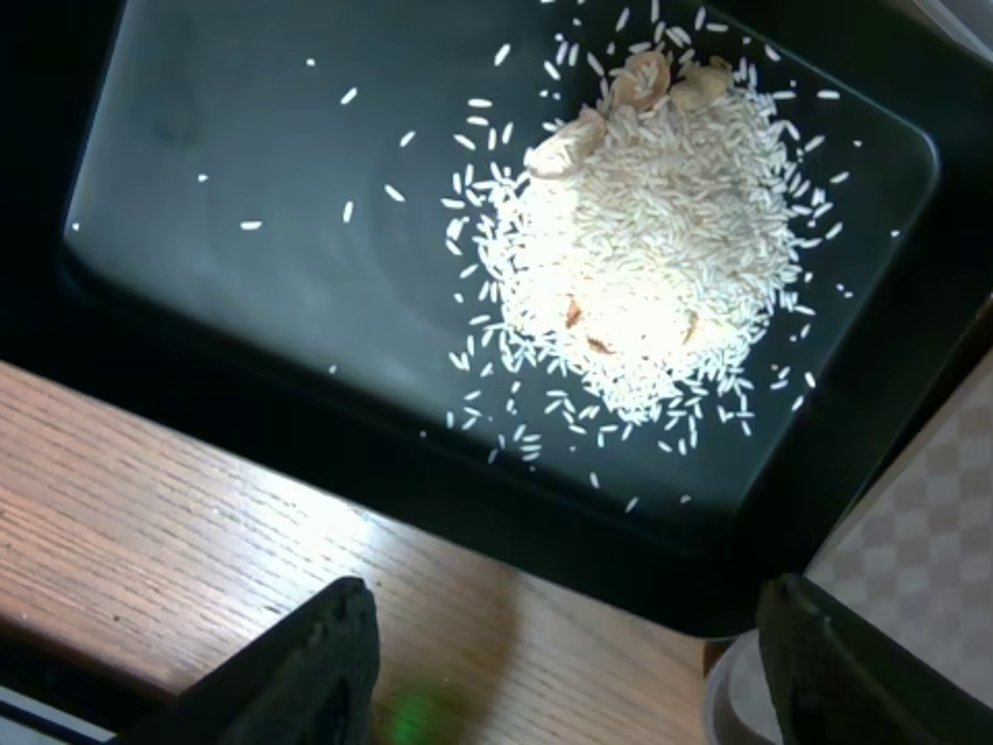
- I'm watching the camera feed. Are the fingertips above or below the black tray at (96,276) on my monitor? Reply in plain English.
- In the image, the fingertips are below the black tray at (96,276).
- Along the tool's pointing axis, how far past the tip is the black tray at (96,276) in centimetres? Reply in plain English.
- The forward offset of the black tray from the gripper's fingertips along the tool axis is 14 cm.
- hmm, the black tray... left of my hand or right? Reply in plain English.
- To center on the black tray, the arm must translate left.
